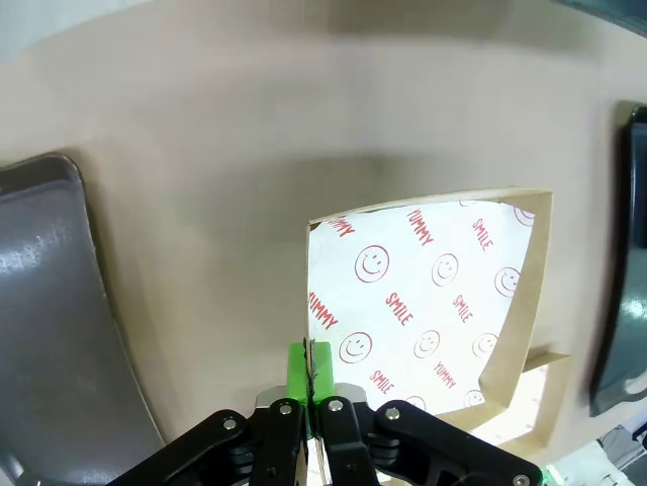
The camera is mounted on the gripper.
true distance the paper liner at (425,295) to pixel (494,262): 2 inches
deeper of the paper liner at (425,295) and pixel (160,142): Pixel (160,142)
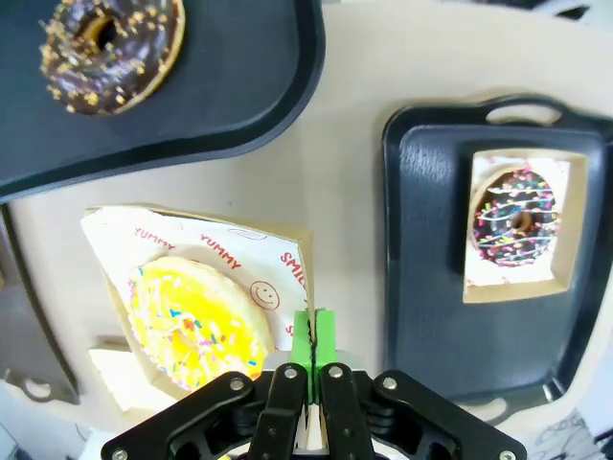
true distance the yellow sprinkled donut at (196,329) to the purple-blue donut at (516,231): 11 inches
deeper of pixel (135,220) and the purple-blue donut at (516,231): The purple-blue donut at (516,231)
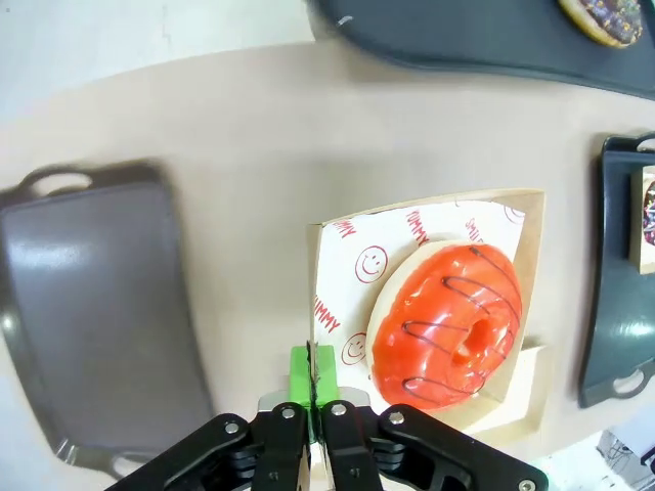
true distance pixel (89,285) to the light carton at (529,367): 22 inches
deeper of the red-glazed donut at (448,325) and pixel (358,94): Pixel (358,94)
